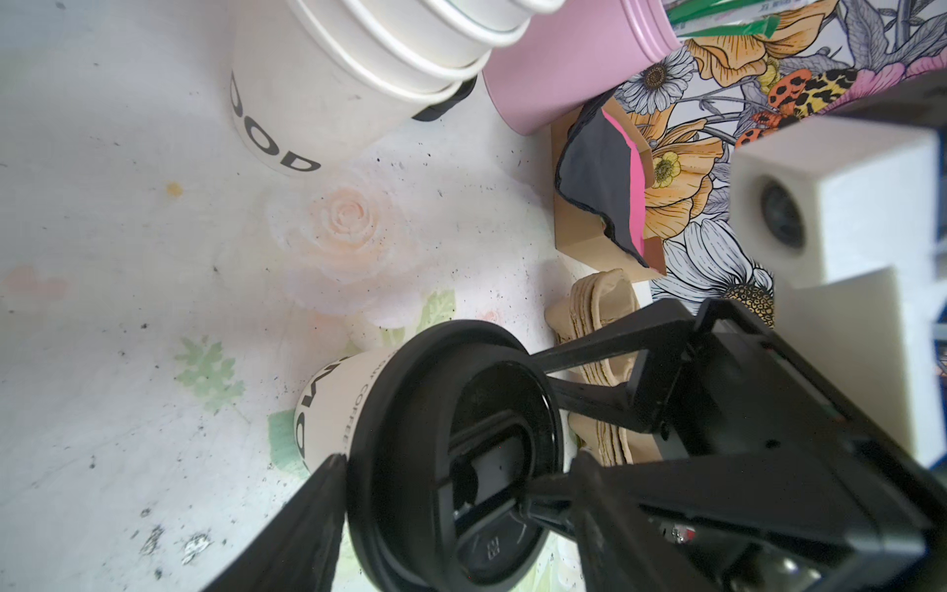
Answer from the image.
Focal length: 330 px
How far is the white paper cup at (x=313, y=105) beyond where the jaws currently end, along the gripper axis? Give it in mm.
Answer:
95 millimetres
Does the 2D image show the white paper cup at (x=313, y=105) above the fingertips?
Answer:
yes
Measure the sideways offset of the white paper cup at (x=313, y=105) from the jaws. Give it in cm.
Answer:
6.3 centimetres to the left
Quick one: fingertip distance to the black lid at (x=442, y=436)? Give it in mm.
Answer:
13 millimetres
